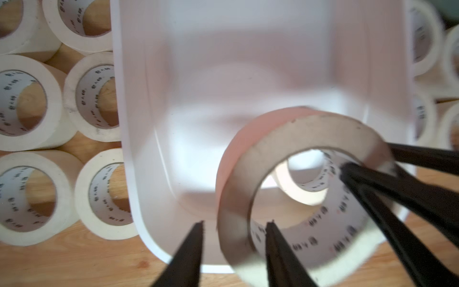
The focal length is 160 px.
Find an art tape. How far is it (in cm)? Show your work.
Location: (109, 221)
Edges: (94, 156), (110, 239)
Size in the image = sqrt((110 - 94)^2 + (239 - 156)^2) = 85 px
Real size ≈ 10.7 cm
Distance = focal length * real size / size in the image = 160 * 10.7 / 85 = 20.1 cm
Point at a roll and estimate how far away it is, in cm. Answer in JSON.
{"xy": [53, 122], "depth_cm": 21.1}
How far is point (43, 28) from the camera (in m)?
0.217
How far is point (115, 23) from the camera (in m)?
0.163
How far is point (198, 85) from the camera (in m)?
0.257
